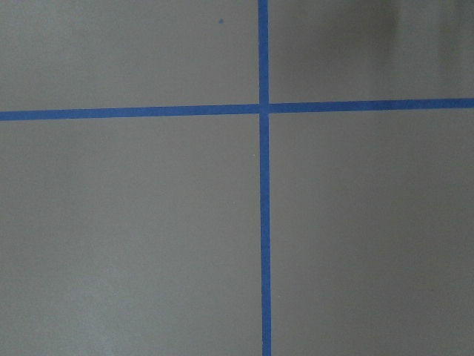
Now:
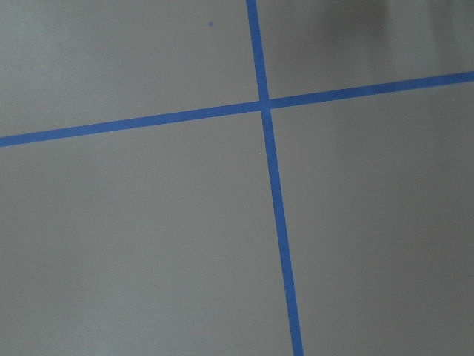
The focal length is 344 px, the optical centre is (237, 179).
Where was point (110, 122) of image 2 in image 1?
[115, 108]
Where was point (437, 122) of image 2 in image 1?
[427, 145]
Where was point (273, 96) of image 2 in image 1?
[273, 101]
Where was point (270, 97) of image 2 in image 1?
[270, 102]
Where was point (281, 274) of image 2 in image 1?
[259, 269]
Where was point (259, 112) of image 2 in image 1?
[257, 115]
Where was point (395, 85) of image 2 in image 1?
[392, 104]
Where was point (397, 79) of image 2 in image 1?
[395, 98]
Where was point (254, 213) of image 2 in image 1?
[241, 210]
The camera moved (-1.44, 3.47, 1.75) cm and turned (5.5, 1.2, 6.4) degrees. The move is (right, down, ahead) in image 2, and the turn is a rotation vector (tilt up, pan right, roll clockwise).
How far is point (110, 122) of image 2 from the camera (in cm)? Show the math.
In image 1: (115, 108)
Lens distortion: small
Corrected for the turn = (115, 108) rotated by (-5.5, -1.2, -6.4) degrees = (103, 156)
Parallax in y = 156 - 122 = 34 px
Pixels from centre = 156 - 179 = -23 px
Depth = (focal length · move down - pixels from centre · move ahead) / parallax = (344 · 3.47 - (-23) · 1.75) / 34 = (1193.68 - (-40.25)) / 34 = 1233.93 / 34 = 36.3 cm
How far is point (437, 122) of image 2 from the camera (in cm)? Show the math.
In image 1: (427, 145)
Lens distortion: small
Corrected for the turn = (427, 145) rotated by (-5.5, -1.2, -6.4) degrees = (413, 158)
Parallax in y = 158 - 122 = 36 px
Pixels from centre = 158 - 179 = -21 px
Depth = (focal length · move down - pixels from centre · move ahead) / parallax = (344 · 3.47 - (-21) · 1.75) / 36 = (1193.68 - (-36.75)) / 36 = 1230.43 / 36 = 34.2 cm
